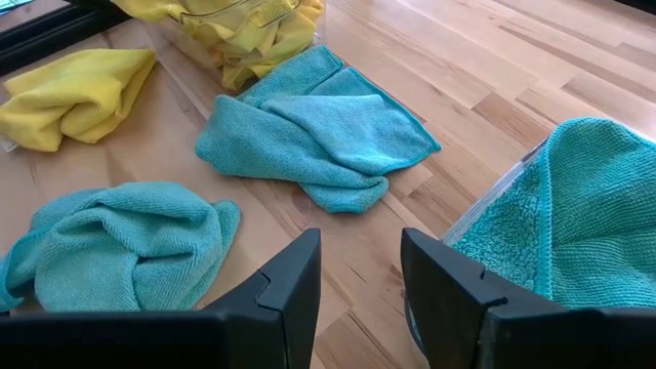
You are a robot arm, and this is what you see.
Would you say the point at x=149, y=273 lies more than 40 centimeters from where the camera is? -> No
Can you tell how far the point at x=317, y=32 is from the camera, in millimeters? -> 448 millimeters
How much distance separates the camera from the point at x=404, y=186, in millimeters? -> 309 millimeters
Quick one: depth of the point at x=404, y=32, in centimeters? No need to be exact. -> 43 centimeters
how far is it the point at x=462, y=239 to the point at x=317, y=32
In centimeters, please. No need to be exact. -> 37 centimeters
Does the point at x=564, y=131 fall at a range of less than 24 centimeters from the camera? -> Yes
